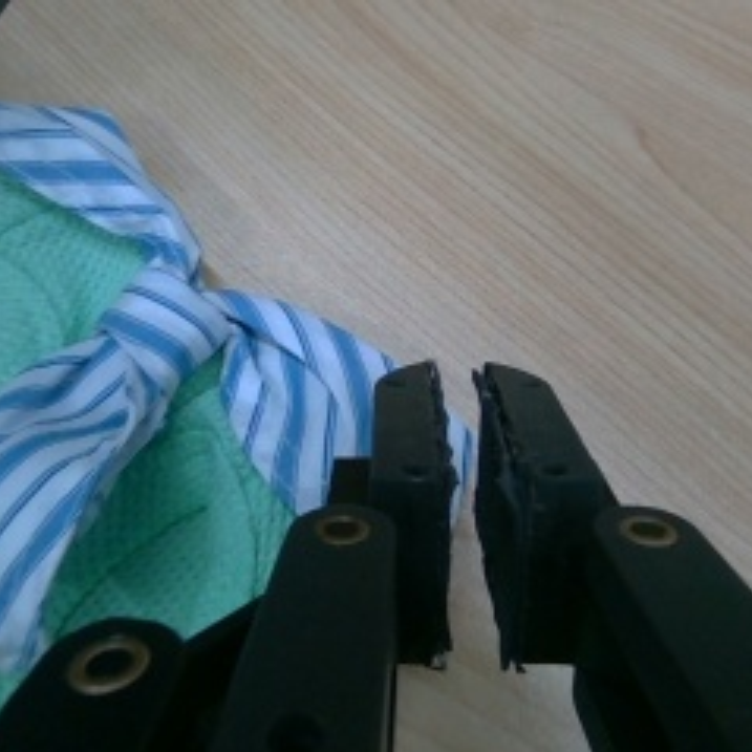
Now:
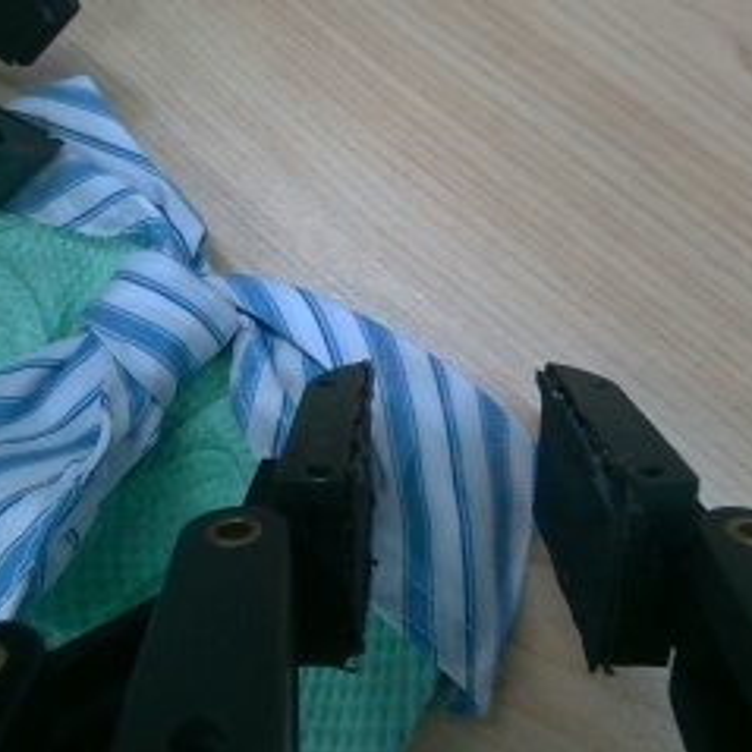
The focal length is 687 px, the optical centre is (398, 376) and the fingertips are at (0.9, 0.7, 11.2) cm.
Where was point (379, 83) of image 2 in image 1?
[347, 145]
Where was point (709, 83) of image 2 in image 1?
[613, 158]
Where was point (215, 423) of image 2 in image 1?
[203, 408]
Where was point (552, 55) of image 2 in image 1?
[489, 129]
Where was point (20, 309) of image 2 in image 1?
[40, 312]
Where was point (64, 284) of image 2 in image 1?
[75, 292]
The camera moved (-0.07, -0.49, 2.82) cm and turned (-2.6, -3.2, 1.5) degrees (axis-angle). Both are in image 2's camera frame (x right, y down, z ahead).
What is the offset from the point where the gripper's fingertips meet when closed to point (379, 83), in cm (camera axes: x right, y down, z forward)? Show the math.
Same point in image 1: (347, 145)
Lens distortion: small
Corrected for the turn = (347, 145) rotated by (2.6, 3.2, -1.5) degrees = (378, 111)
Shift in y = 111 − 83 = 28 px
Pixels from centre = 111 − 376 = -265 px
Depth = (focal length × move down − pixels from centre × move ahead) ÷ shift = (687 × (-0.49) − (-265) × 2.82) ÷ 28 = (-336.63 − (-747.3)) ÷ 28 = 410.67 ÷ 28 = 14.7 cm
Right of the camera = (x − centre x) × depth ÷ focal length = (379 − 398) × 14.7 ÷ 687 = -0.4 cm
Down from the camera = (y − centre y) × depth ÷ focal length = (83 − 376) × 14.7 ÷ 687 = -6.3 cm
From the fingertips = (right, down, depth) − fingertips = (-0.4, -6.3, 14.7) − (0.9, 0.7, 11.2) = (-1.3, -7.0, 3.5) cm
Between the fingers? no
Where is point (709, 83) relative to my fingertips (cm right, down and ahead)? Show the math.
Same point in image 1: (613, 158)
Lens distortion: small
Corrected for the turn = (613, 158) rotated by (2.6, 3.2, -1.5) degrees = (653, 112)
Shift in x = 653 − 709 = -56 px
Pixels from centre = 653 − 398 = 255 px
Depth = (focal length × move right − pixels from centre × move ahead) ÷ shift = (687 × (-0.07) − 255 × 2.82) ÷ (-56) = (-48.09 − 719.1) ÷ (-56) = -767.19 ÷ (-56) = 13.7 cm
Right of the camera = (x − centre x) × depth ÷ focal length = (709 − 398) × 13.7 ÷ 687 = 6.2 cm
Down from the camera = (y − centre y) × depth ÷ focal length = (83 − 376) × 13.7 ÷ 687 = -5.8 cm
From the fingertips = (right, down, depth) − fingertips = (6.2, -5.8, 13.7) − (0.9, 0.7, 11.2) = (5.3, -6.5, 2.5) cm
Between the fingers? no
